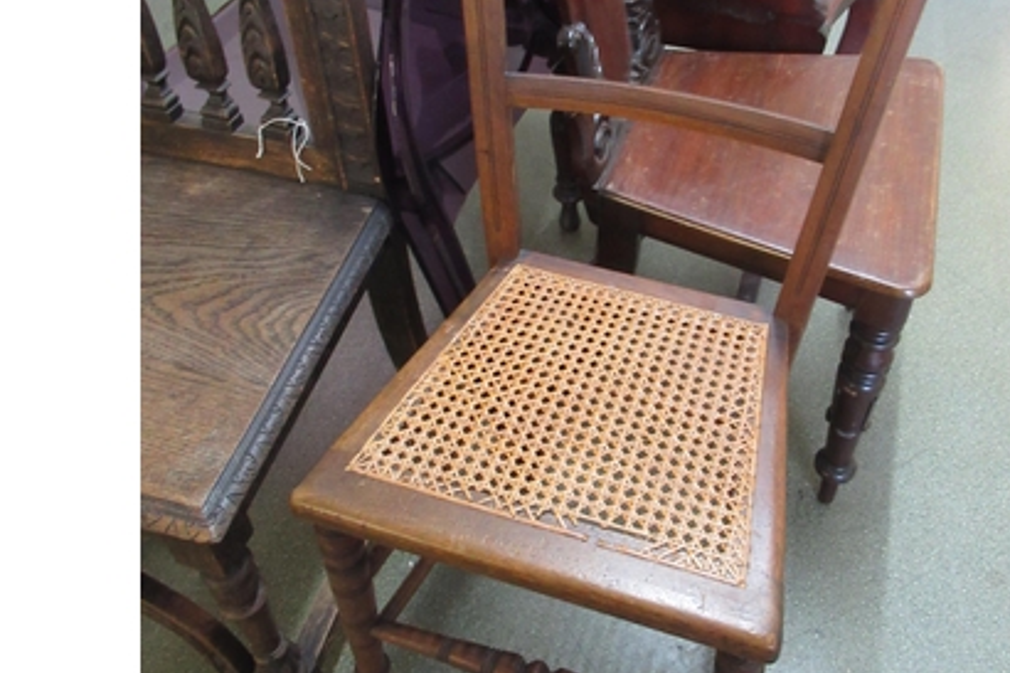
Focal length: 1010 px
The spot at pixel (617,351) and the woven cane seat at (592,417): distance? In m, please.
0.083 m

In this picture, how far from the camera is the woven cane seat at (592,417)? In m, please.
0.891 m

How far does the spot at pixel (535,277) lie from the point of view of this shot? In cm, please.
103.2 cm

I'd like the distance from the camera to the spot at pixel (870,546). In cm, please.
130.4 cm

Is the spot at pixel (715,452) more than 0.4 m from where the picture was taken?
yep

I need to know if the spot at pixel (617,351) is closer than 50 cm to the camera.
nope

